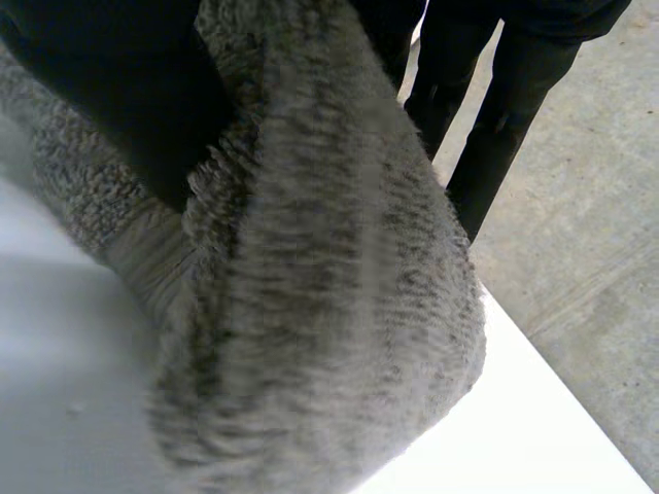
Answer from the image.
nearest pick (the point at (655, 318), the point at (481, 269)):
the point at (655, 318)
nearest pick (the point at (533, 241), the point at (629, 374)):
the point at (629, 374)
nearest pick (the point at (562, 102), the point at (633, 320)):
the point at (633, 320)
